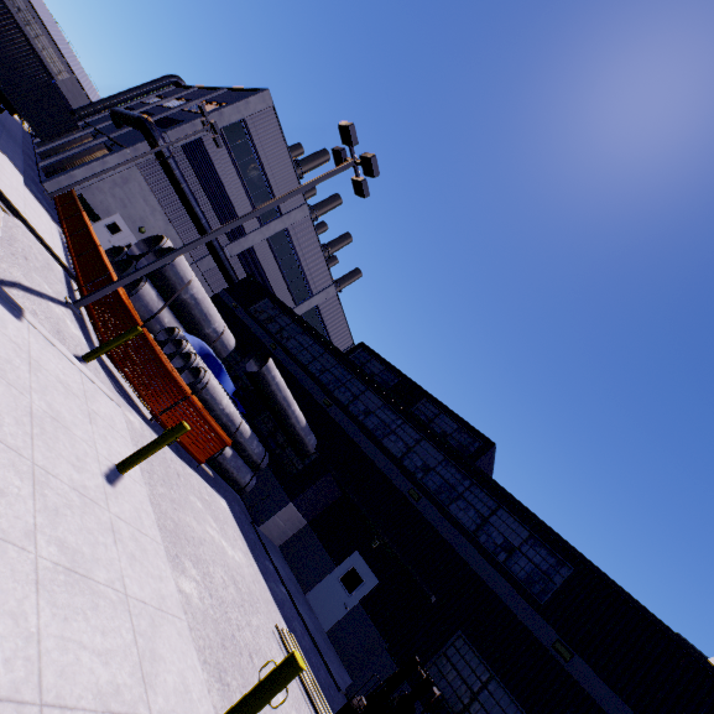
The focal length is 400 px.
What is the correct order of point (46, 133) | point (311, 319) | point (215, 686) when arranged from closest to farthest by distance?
point (215, 686)
point (46, 133)
point (311, 319)

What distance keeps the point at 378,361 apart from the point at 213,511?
15023 mm

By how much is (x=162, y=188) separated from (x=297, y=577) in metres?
24.7

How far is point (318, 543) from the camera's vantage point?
1622cm

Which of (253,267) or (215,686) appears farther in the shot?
(253,267)

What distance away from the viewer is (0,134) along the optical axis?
19.2 metres

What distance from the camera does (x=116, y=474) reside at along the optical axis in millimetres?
6174

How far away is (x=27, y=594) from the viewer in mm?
3144

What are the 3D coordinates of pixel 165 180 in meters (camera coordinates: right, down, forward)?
(-12.52, -11.58, 25.97)

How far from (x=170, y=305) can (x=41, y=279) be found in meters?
7.80

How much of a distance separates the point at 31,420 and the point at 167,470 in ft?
16.1

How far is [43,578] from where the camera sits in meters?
3.41

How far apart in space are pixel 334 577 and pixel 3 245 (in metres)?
14.6

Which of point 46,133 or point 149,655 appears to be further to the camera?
point 46,133

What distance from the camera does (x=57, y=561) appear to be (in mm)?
3702

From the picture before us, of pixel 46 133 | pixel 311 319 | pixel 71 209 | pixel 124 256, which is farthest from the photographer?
pixel 311 319

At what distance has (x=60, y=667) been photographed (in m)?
2.98

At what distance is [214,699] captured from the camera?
4.93 meters

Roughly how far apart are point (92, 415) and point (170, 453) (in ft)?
13.5

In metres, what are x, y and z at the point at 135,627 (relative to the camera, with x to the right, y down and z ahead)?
(-2.30, 2.82, 4.13)

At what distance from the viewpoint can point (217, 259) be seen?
95.0 feet

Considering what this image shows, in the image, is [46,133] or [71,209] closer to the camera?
[71,209]

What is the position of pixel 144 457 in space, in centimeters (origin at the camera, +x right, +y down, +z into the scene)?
(-345, 162, 644)
